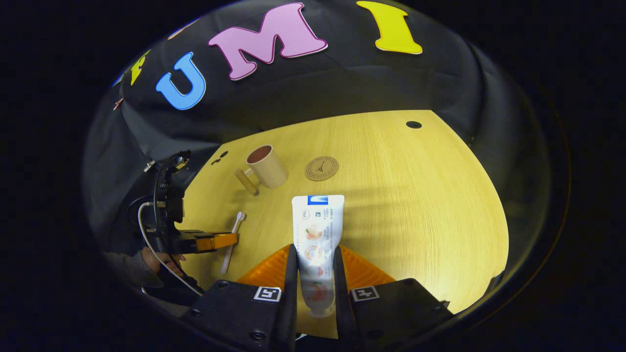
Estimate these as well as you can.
1. Give me the depth of the spot at pixel [330, 215]. (in metres)
0.128 m
2. How far does the spot at pixel [292, 169] lie from the point of view of this shot, in metres?
0.450 m
3. Camera distance of the spot at pixel [423, 181], in metres?
0.278 m
